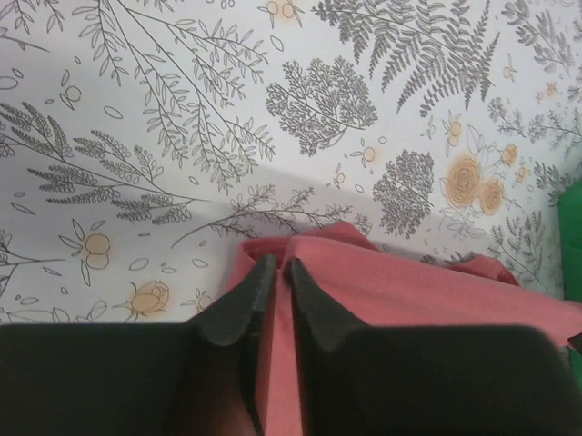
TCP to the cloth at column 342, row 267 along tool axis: 0.6 inches
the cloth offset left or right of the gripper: Right: 1.2 inches
